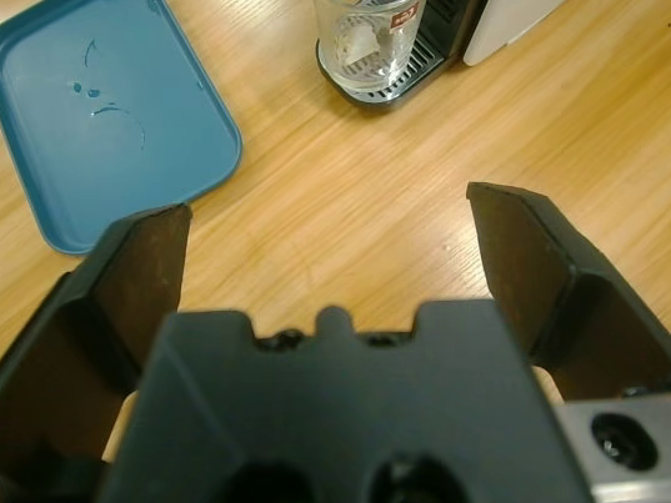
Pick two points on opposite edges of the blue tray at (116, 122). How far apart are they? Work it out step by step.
Physical size ≈ 17.2 cm
Edges: (12, 151), (197, 58)
Size in the image = sqrt((197 - 12)^2 + (151 - 58)^2) = 207 px
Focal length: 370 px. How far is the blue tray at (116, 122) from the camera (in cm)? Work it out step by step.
Depth = focal length * physical size / size in the image = 370 * 17.2 / 207 = 30.7 cm
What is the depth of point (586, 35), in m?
0.305
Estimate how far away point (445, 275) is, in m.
0.272
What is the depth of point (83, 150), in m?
0.306
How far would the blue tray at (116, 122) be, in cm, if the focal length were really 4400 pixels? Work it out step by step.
Depth = focal length * physical size / size in the image = 4400 * 17.2 / 207 = 365.6 cm
